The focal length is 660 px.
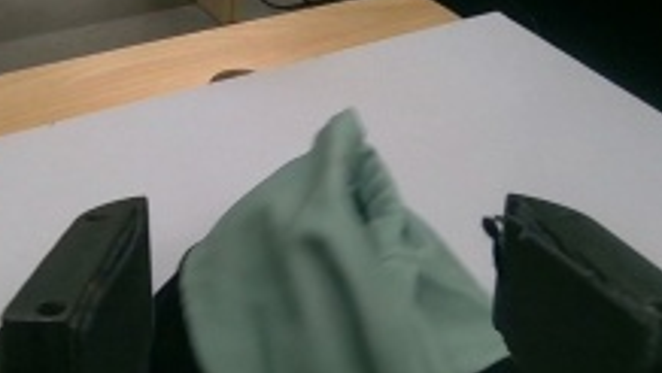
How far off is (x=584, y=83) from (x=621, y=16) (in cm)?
67.4

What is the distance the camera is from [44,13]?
164.5 cm

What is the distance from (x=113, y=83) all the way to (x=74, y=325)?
0.426 meters

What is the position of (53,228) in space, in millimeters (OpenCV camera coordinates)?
(-141, 21, 320)

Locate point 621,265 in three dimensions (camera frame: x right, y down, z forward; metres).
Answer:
(0.035, 0.010, 0.084)

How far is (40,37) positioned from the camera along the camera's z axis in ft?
5.128

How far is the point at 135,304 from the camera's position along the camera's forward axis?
3.44 inches

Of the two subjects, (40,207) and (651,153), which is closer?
(40,207)

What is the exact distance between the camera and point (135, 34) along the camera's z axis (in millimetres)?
1646

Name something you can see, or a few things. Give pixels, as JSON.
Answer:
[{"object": "garment", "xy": [344, 298]}]

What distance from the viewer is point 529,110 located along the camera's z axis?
1.583 feet

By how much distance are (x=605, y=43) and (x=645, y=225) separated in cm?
83.3

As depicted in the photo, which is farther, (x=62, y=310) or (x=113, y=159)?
(x=113, y=159)

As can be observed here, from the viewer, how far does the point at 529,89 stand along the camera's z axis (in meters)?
0.505

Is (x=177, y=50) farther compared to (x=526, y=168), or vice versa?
(x=177, y=50)

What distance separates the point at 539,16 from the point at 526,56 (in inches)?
29.41

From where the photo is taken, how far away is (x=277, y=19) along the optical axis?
1.868 ft

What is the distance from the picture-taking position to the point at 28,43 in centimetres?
153.2
